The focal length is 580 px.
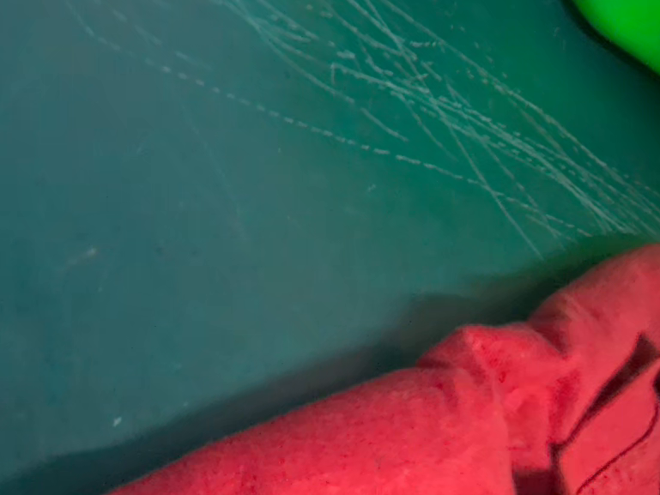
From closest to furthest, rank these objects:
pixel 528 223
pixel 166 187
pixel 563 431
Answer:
1. pixel 166 187
2. pixel 563 431
3. pixel 528 223

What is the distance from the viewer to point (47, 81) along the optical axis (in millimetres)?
95

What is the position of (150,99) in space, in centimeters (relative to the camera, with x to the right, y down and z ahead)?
(-3.4, -2.6, 10.9)

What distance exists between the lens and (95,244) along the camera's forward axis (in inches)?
3.71

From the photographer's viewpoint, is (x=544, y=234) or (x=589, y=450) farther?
(x=544, y=234)

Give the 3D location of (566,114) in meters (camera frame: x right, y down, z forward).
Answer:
(0.069, -0.036, 0.216)

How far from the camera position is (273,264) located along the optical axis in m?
0.12

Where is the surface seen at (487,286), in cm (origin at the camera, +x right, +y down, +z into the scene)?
(4.0, 1.1, 17.1)

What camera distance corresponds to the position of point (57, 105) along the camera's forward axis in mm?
95

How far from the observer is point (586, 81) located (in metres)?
0.23

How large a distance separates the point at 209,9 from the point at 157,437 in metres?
0.08

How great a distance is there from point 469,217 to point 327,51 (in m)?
0.06

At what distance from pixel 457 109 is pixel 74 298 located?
0.12 m

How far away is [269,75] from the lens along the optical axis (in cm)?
13.1

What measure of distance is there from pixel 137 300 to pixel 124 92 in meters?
0.04

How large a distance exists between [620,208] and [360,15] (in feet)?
0.40

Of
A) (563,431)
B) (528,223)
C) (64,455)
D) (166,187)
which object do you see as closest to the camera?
(64,455)

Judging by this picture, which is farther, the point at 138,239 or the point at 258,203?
the point at 258,203

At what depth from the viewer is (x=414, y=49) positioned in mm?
168

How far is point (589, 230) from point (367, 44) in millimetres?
101

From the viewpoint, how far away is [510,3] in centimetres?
20.4

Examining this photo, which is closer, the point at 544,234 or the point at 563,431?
the point at 563,431

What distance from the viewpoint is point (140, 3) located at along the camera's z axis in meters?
0.11
